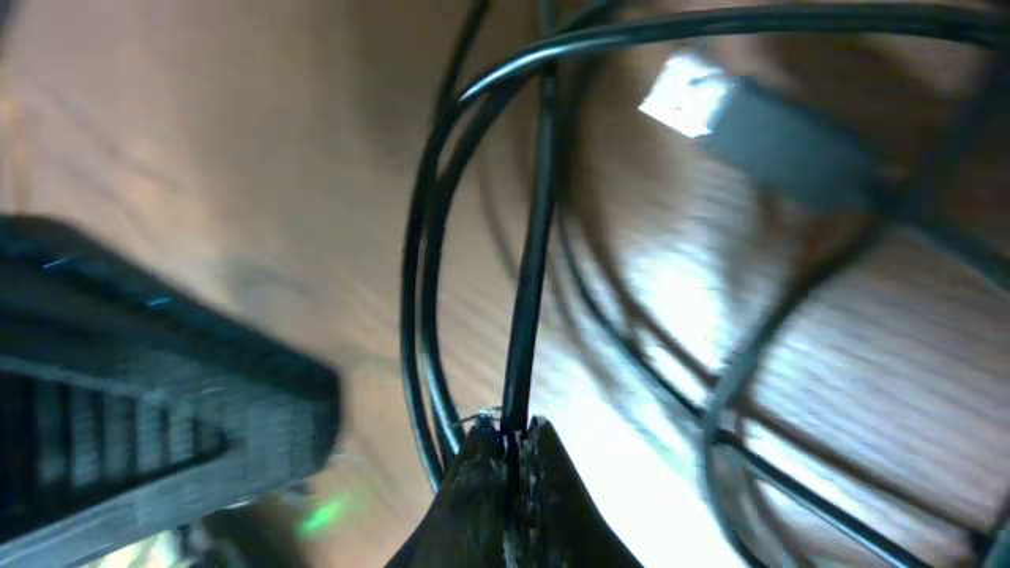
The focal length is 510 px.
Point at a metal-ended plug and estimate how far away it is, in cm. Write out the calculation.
Location: (690, 95)
Endpoints: (655, 84), (867, 186)
Size in the image = sqrt((867 - 655)**2 + (186 - 84)**2) = 235 px
Real size ~ 5.3 cm
Depth = focal length * real size / size in the image = 510 * 5.3 / 235 = 11.5 cm
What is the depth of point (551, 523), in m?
0.06
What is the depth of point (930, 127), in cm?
9.9
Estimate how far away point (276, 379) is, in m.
0.09
